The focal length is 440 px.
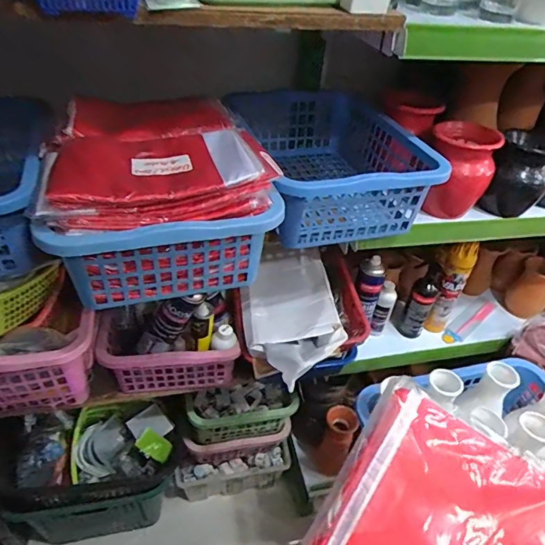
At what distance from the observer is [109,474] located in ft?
3.628

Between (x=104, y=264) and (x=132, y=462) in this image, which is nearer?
(x=104, y=264)

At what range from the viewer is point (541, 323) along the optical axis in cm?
112.5

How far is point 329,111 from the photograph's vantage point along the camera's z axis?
99.6cm

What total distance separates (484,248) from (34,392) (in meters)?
1.086

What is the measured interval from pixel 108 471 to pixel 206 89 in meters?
0.973

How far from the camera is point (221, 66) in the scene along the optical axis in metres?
0.979

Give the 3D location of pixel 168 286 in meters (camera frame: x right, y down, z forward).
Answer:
(-0.147, 0.019, 0.620)

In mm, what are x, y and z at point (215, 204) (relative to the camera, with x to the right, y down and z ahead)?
(-71, -86, 551)

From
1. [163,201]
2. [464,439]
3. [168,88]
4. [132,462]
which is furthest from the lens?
[132,462]

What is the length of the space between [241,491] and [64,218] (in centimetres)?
124.8

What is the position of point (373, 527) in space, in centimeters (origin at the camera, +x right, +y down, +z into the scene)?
(8.8, 22.1, 38.2)

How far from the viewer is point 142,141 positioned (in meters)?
0.660

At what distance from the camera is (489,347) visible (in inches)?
47.79

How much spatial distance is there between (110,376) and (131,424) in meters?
0.245

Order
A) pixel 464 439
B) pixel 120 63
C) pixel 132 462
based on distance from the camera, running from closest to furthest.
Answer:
1. pixel 464 439
2. pixel 120 63
3. pixel 132 462

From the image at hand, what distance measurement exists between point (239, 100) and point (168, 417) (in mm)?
798

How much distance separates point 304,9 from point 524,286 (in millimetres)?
1037

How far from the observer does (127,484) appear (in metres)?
1.082

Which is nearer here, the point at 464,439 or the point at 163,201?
the point at 464,439

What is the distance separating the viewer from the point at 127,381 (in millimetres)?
949

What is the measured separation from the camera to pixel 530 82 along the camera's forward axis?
890mm

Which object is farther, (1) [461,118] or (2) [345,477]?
(1) [461,118]
